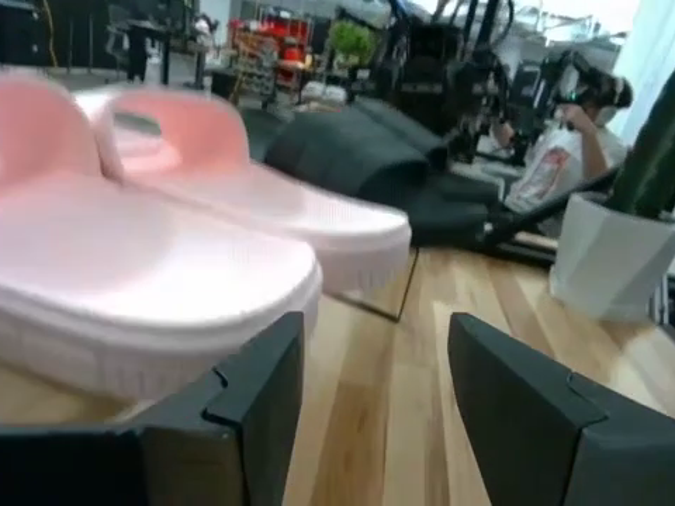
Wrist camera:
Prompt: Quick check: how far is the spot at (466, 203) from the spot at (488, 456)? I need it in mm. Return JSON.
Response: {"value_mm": 227}

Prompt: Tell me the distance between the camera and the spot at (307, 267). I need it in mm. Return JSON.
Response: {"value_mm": 141}

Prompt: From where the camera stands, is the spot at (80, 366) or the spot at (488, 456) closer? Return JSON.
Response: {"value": "spot at (488, 456)"}

